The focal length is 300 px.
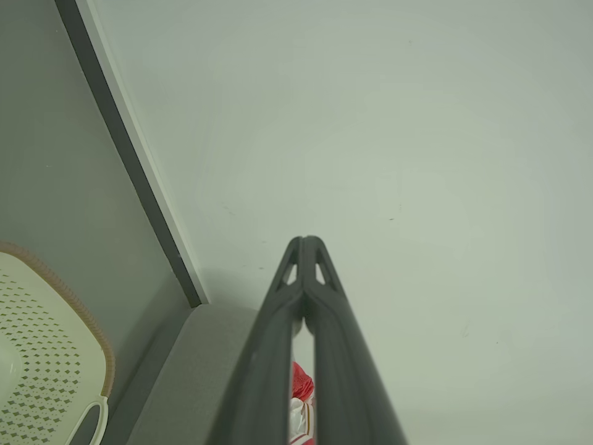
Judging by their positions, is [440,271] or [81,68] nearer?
[81,68]

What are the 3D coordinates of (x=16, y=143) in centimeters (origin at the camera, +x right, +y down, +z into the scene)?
(-44.0, -12.5, 46.7)

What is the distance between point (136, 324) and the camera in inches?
28.44

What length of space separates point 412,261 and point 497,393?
2.058ft

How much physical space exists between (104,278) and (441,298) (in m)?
0.82

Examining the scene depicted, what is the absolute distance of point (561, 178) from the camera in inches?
23.07

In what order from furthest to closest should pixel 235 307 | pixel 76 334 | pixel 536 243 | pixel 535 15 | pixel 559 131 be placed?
pixel 235 307 > pixel 536 243 > pixel 559 131 > pixel 535 15 > pixel 76 334

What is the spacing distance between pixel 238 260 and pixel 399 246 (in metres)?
0.41

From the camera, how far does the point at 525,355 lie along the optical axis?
0.83 meters

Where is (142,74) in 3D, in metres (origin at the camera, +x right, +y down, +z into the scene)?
(-0.284, -0.276, 0.566)

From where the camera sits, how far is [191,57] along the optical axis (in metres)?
0.55

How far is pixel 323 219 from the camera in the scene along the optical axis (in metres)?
0.70

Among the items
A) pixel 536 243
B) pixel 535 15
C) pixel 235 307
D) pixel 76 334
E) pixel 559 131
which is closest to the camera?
pixel 76 334

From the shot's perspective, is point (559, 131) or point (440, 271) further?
point (440, 271)

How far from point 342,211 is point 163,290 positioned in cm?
53.7

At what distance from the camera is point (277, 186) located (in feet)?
2.19

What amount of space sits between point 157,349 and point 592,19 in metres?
1.08

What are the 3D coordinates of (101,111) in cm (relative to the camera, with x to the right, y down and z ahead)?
(-38.7, -22.1, 60.2)

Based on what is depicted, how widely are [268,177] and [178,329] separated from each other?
476mm

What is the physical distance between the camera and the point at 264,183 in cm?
66.7

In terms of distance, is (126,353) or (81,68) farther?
(126,353)

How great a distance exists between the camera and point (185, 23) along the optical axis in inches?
20.42

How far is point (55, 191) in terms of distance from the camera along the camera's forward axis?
53.2 cm
